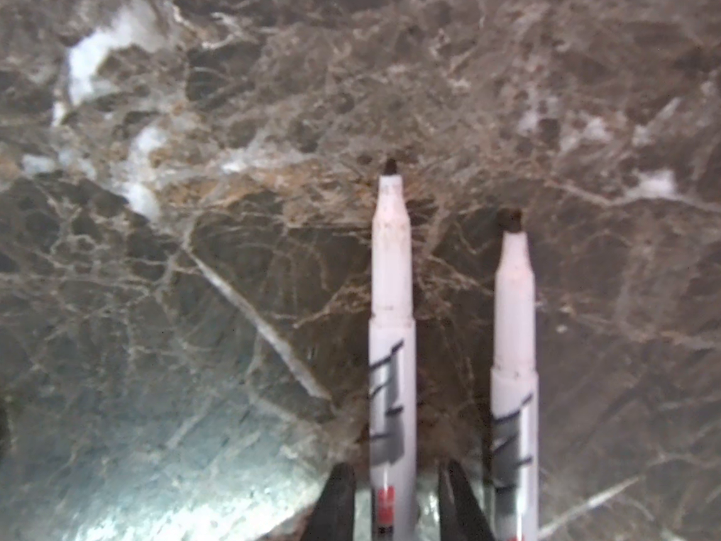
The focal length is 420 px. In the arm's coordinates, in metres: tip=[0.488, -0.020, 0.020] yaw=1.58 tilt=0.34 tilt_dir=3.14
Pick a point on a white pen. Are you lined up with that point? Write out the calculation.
White pen: pixel (391, 327)
Spot straight below the gripper: (388, 450)
Gap right in the image ~ 0.001 m
Gap up in the image ~ 0.027 m
Image right, in the arm's axes = (cos(yaw), sin(yaw)) = (cos(1.58), sin(1.58)) = (-0.009, 1.000)
Image up, in the arm's axes = (-sin(yaw), cos(yaw)) = (-1.000, -0.009)
Move = gap right * image right + gap up * image up = 0.001 * (-0.009, 1.000) + 0.027 * (-1.000, -0.009) = (-0.027, 0.001) m
Goal = tip + move = (0.488, -0.020) + (-0.027, 0.001) = (0.461, -0.019) m
Distance to move = sqrt((-0.027)**2 + 0.001**2) = 0.027 m
Lined up (within 0.02 m)? 0.027 >= 0.02, so no
